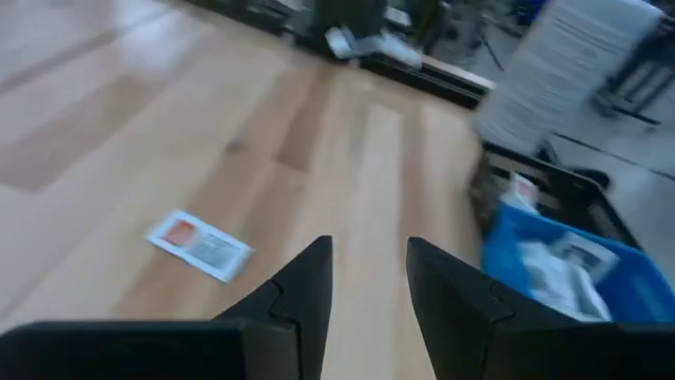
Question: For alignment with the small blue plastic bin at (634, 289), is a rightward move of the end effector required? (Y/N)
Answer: Y.

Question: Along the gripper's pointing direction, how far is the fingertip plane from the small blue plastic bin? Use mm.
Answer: About 156 mm.

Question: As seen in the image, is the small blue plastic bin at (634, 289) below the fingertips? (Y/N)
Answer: Y.

